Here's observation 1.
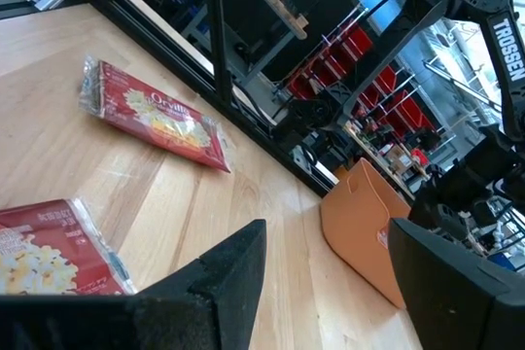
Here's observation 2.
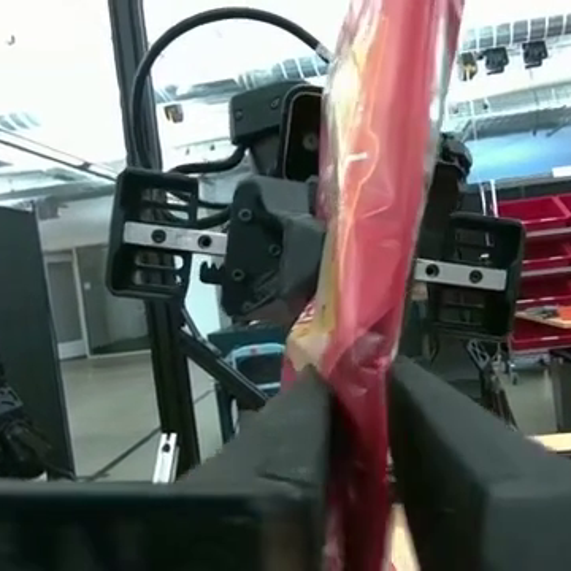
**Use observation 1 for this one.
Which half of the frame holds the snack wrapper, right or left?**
left

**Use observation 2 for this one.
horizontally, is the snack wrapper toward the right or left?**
right

